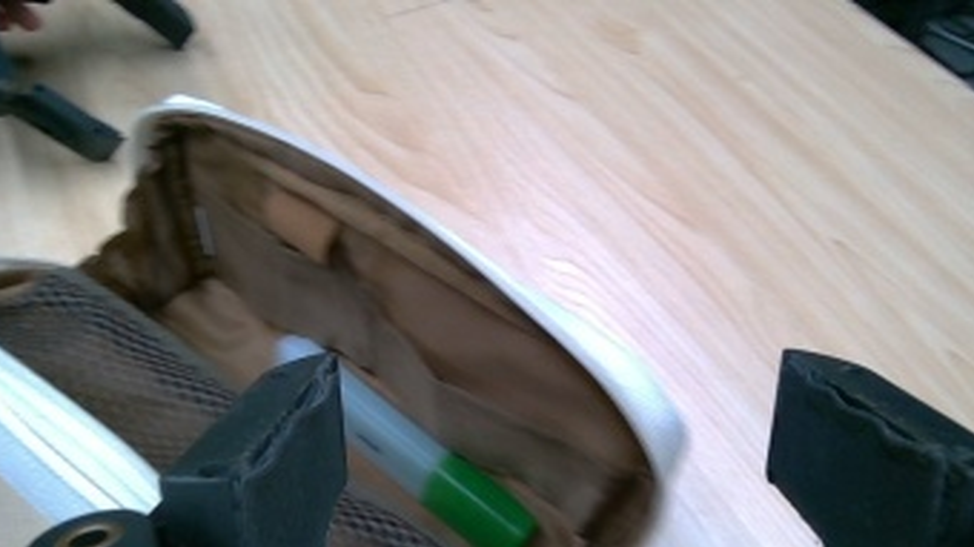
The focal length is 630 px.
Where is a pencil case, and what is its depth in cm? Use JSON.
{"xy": [81, 362], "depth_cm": 18.3}
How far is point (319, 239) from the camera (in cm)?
19.1
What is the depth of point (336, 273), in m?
0.211
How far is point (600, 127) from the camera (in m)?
0.354
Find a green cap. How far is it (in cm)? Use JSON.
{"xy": [468, 499], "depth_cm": 21.3}
